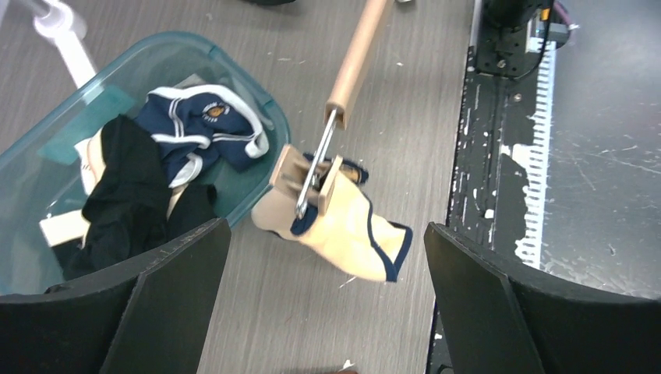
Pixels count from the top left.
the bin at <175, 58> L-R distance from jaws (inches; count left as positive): 8.0
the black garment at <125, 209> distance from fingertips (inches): 11.4
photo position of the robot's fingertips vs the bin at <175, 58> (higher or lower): lower
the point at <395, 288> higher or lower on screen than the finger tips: lower
